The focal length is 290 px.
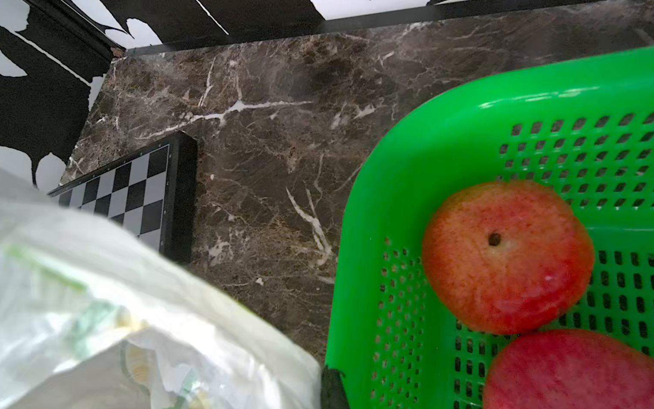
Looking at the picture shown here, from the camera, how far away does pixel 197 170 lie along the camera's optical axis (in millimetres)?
343

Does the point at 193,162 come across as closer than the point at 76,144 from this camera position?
Yes

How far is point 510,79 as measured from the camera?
0.424ft

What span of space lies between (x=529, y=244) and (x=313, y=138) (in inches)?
7.97

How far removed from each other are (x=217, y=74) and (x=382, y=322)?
0.364m

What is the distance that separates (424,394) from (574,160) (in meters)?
0.145

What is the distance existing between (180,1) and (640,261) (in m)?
0.529

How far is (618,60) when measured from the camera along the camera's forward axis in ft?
0.379

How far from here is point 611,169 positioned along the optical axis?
14.8 cm

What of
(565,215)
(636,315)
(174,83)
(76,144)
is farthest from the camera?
(76,144)

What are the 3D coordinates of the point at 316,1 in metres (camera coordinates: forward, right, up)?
(0.343, -0.013, 0.216)

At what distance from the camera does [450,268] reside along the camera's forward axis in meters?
0.142

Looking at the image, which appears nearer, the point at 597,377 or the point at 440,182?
the point at 597,377

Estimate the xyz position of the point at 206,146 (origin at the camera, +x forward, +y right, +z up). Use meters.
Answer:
(0.349, -0.146, 0.065)

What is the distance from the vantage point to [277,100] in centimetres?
32.3

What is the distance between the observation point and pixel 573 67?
0.121m

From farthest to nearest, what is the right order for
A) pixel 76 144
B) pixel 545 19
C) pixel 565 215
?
pixel 76 144 > pixel 545 19 > pixel 565 215

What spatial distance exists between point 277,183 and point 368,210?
0.166 m

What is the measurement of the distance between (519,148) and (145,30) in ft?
1.876

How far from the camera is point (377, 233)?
0.139m

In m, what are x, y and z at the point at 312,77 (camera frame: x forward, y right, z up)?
(0.312, -0.016, 0.124)

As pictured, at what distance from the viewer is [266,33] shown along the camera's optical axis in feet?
1.232

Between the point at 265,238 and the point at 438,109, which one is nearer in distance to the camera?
the point at 438,109
